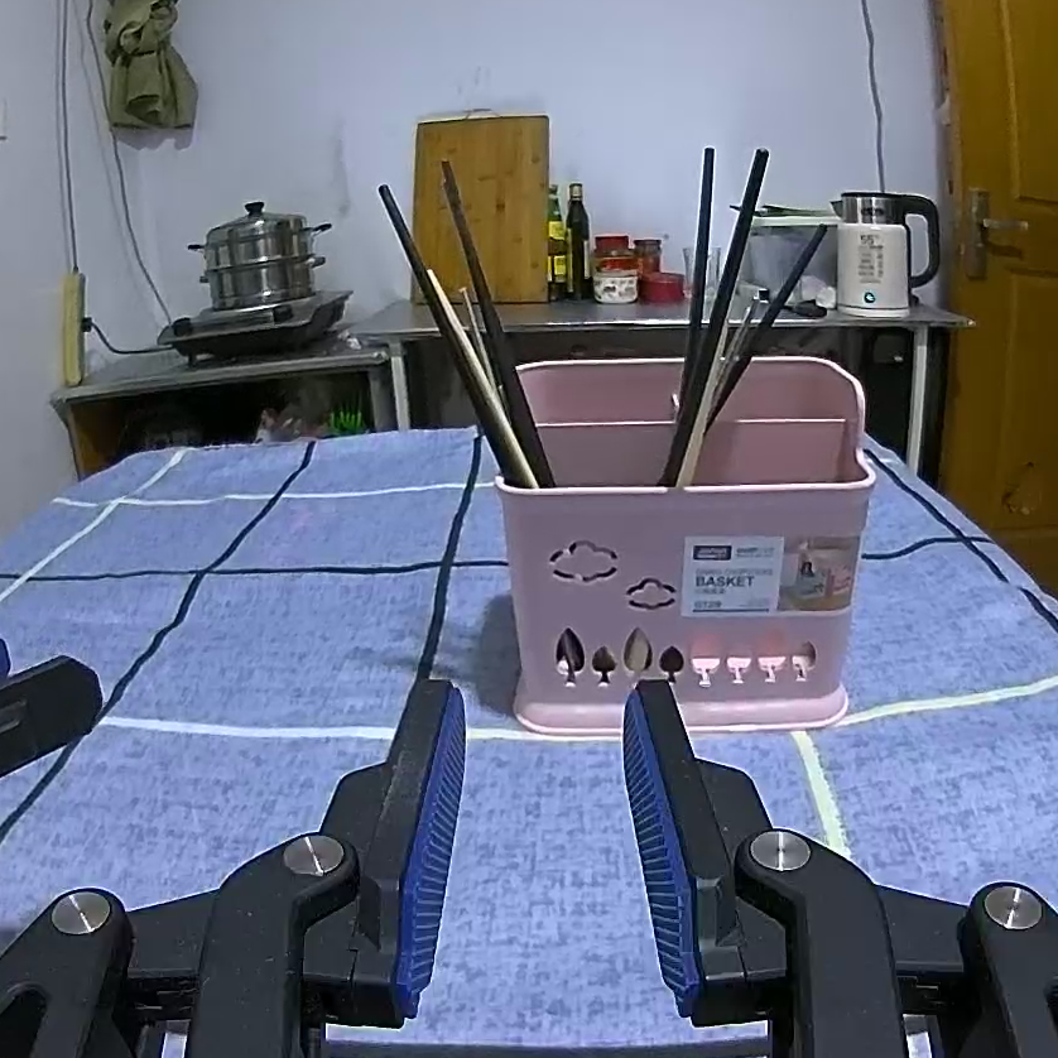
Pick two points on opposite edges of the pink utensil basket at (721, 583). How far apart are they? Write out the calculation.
Actual size ≈ 13.6 cm
Opposite edges: (508, 548), (861, 541)
Size in pixels = sqrt((861 - 508)^2 + (548 - 541)^2) = 353 px
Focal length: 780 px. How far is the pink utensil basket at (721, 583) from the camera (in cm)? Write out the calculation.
Distance = focal length * actual size / size in pixels = 780 * 13.6 / 353 = 30.1 cm
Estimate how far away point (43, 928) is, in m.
0.060
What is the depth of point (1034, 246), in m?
1.318
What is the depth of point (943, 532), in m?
0.459
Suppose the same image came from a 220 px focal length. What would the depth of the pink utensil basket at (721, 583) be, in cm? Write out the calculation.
Distance = focal length * actual size / size in pixels = 220 * 13.6 / 353 = 8.5 cm
